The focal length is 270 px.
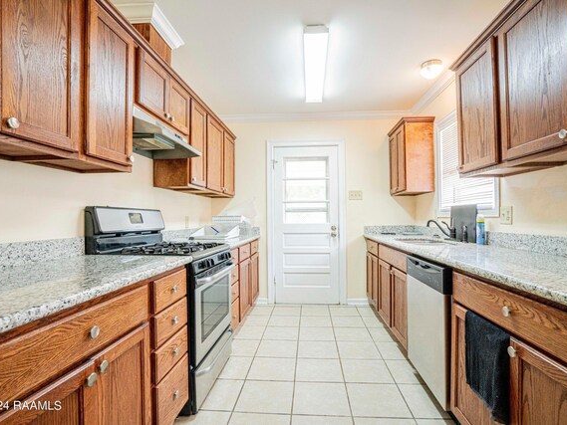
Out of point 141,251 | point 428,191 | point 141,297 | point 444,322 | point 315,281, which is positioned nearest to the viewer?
point 141,297

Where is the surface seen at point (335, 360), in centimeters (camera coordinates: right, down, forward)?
(40, 115, 212)

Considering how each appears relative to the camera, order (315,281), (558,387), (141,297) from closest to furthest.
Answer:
1. (558,387)
2. (141,297)
3. (315,281)

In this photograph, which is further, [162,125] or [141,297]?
[162,125]

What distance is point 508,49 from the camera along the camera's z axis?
1.38 metres

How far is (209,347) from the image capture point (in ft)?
5.83

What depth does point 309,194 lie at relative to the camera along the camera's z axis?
3.61 metres

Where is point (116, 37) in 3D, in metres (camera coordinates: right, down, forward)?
(-0.89, -0.93, 1.49)

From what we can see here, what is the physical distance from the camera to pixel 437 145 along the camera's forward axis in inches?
113

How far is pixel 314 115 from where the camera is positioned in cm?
359

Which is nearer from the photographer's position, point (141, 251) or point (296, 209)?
point (141, 251)

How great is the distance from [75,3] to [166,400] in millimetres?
1844

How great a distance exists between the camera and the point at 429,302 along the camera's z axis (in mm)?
1586

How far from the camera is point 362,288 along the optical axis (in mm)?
3500

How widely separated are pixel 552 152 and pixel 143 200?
2595 millimetres

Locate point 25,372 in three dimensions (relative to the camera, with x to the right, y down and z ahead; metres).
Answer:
(-0.62, 0.39, 0.68)

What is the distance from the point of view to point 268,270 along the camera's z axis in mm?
3605

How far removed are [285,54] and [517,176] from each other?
195cm

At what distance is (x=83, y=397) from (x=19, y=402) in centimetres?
21

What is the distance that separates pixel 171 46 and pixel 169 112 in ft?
1.86

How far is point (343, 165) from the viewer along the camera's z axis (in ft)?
11.6

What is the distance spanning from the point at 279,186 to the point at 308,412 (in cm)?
255

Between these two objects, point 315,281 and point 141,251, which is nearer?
point 141,251
